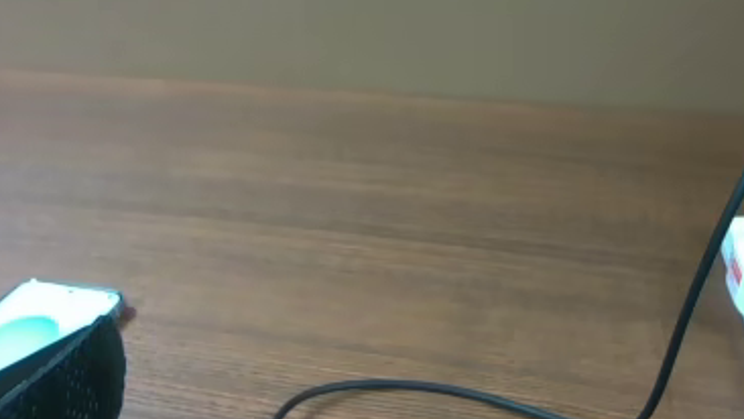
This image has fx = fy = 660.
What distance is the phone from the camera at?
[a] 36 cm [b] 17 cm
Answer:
[a]
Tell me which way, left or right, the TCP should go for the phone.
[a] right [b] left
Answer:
[b]
